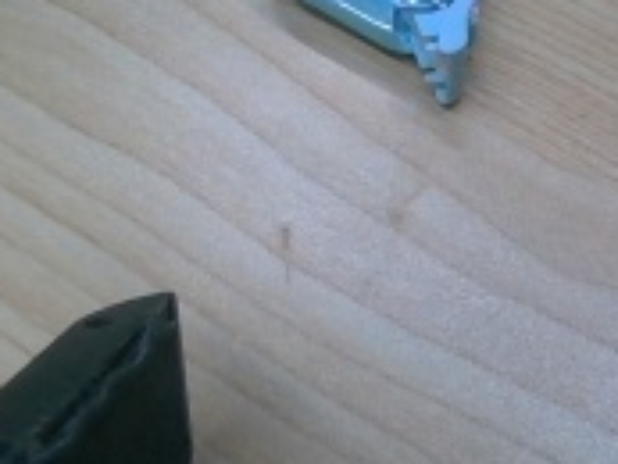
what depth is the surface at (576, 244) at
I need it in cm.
approx. 11.4 cm
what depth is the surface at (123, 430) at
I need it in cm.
approx. 7.4 cm
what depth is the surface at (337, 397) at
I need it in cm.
approx. 10.5 cm
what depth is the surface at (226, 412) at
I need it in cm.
approx. 10.6 cm
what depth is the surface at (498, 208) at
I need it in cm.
approx. 11.9 cm
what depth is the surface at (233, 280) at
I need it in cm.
approx. 11.7 cm
